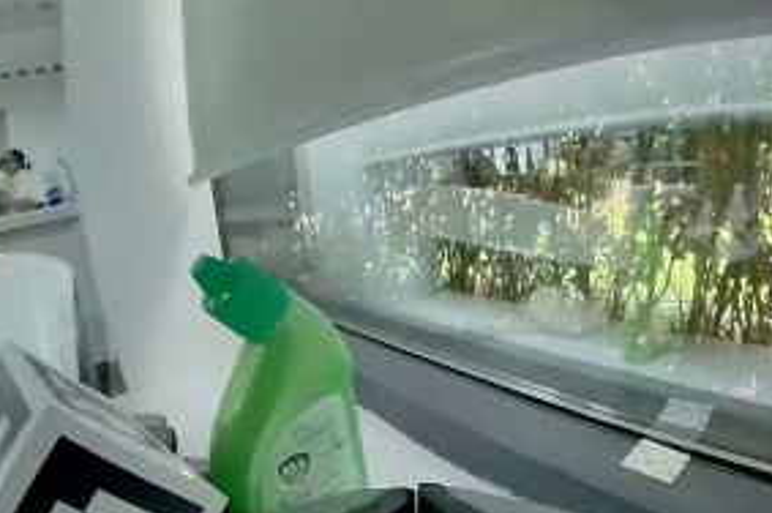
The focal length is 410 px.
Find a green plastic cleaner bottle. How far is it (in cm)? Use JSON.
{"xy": [287, 440], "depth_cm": 17.4}
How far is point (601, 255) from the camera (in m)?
0.437
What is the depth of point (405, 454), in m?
0.388
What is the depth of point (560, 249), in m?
0.477
